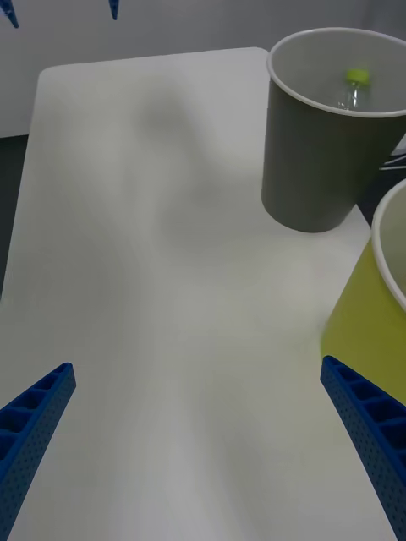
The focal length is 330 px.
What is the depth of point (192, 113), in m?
0.74
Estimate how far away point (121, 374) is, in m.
0.43
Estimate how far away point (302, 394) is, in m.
0.42
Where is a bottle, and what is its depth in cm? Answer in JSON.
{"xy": [355, 93], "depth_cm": 50.2}
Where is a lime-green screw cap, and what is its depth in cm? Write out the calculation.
Position in the image: (351, 76)
Opposite edges: (346, 75), (368, 77)
Apparent span = sqrt((368 - 346)^2 + (77 - 75)^2) = 22 px
Physical span: about 3.2 cm
Distance from the camera = focal length * physical span / apparent span = 330 * 3.2 / 22 = 48.0 cm
